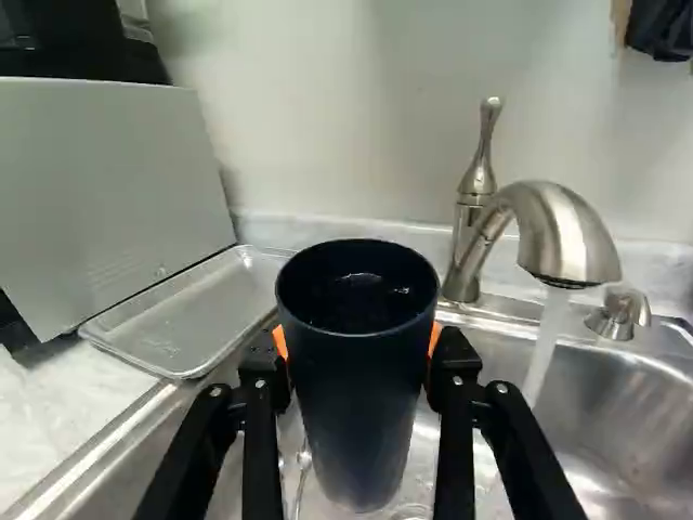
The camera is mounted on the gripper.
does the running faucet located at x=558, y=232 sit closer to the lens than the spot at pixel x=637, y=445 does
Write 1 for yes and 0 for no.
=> 1
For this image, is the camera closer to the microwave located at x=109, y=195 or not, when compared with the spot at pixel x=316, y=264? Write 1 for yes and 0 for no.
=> 0
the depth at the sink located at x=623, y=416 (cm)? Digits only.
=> 32.0
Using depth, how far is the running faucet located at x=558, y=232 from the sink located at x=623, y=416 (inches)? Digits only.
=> 13.8
